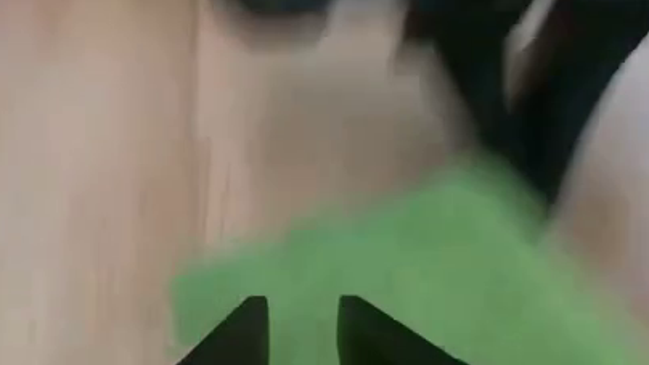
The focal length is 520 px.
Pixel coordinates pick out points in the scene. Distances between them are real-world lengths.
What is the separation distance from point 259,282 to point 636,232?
0.12 meters

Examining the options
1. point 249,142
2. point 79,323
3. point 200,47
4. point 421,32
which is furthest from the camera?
point 200,47

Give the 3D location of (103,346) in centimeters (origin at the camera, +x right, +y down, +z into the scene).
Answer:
(-6.3, 4.7, 14.0)

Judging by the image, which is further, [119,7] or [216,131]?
[119,7]

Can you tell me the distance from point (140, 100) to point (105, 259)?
75 mm

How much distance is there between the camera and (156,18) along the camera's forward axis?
0.24m

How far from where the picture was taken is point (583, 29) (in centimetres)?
15.7

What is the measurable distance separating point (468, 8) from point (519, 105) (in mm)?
36

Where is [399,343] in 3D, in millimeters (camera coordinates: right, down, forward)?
(12, 25, 82)

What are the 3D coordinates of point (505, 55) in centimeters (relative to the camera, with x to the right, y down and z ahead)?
(5.3, -3.7, 16.7)

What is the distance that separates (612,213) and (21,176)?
20.4 cm

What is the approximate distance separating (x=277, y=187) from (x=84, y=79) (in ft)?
0.33

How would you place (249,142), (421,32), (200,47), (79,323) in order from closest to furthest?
(79,323), (421,32), (249,142), (200,47)

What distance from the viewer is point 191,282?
155 mm

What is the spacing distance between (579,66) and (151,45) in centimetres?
16.6

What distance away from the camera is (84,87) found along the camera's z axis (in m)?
0.21

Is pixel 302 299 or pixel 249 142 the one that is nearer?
pixel 302 299

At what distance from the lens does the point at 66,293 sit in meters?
0.15

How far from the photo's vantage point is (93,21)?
0.785ft

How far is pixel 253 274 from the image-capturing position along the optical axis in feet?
0.52

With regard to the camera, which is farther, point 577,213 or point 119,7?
point 119,7

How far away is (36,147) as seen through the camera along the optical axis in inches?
7.40

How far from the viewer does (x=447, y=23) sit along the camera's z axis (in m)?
0.16
